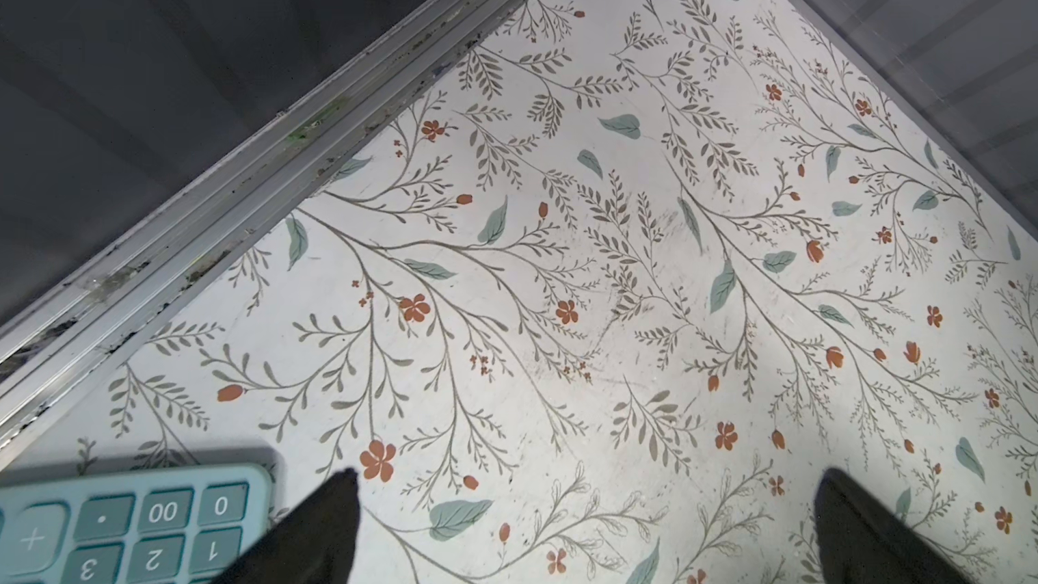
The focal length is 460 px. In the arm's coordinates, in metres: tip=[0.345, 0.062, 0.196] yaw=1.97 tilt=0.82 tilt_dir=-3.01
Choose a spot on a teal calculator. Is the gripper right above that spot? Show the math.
Teal calculator: pixel (57, 562)
Spot straight below the gripper: (490, 434)
Gap right in the picture ≈ -0.173 m
Gap up in the picture ≈ -0.040 m
Picture right, in the arm's axes = (cos(yaw), sin(yaw)) = (cos(1.97), sin(1.97)) = (-0.389, 0.921)
Picture up, in the arm's axes = (-sin(yaw), cos(yaw)) = (-0.921, -0.389)
Move = gap right × picture right + gap up × picture up = -0.173 × (-0.389, 0.921) + (-0.040) × (-0.921, -0.389) = (0.104, -0.144) m
New position = tip + move = (0.345, 0.062) + (0.104, -0.144) = (0.449, -0.082) m
Length of the move = √(0.104² + (-0.144)²) = 0.178 m
Lined up (within 0.02 m)? 0.178 ≥ 0.02, so no
